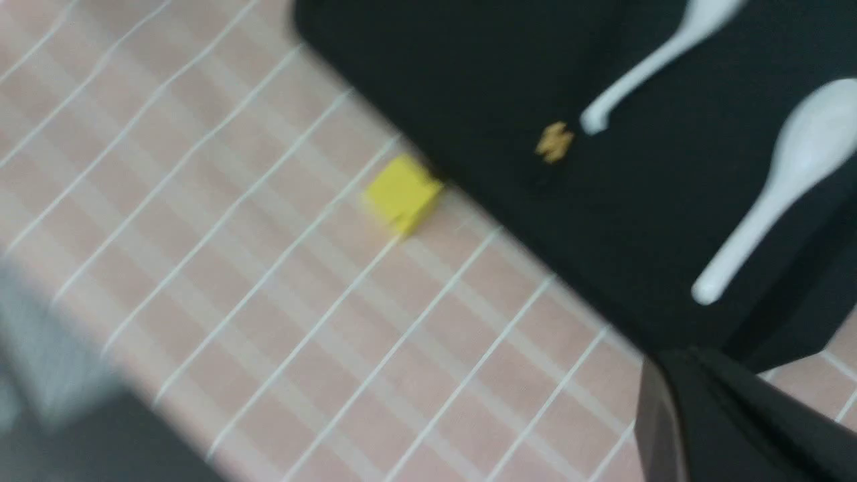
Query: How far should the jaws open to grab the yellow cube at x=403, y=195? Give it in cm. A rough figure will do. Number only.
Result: 5
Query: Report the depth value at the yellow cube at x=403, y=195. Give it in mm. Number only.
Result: 391
